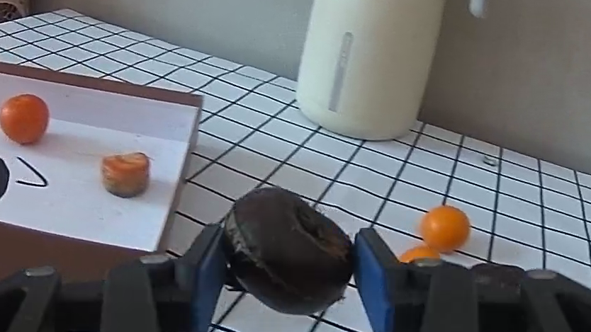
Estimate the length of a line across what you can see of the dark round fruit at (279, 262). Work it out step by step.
Real size ~ 2.9 cm
Edge pixels: (259, 301), (309, 205)
Size in the image = sqrt((309 - 259)**2 + (301 - 205)**2) = 108 px
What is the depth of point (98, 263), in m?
0.257
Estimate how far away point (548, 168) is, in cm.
54.7
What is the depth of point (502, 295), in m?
0.087
